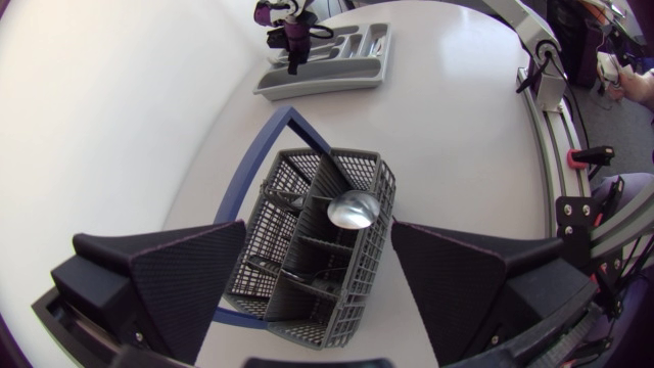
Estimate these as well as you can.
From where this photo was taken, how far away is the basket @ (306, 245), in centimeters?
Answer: 26.5
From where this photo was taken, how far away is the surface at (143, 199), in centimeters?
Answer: 54.4
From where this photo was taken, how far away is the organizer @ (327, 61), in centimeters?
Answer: 53.8
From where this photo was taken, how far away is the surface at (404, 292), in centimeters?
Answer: 26.0
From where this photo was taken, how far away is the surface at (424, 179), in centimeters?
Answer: 33.1
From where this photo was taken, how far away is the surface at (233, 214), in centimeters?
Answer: 16.6
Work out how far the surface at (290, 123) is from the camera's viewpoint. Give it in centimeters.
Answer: 22.9
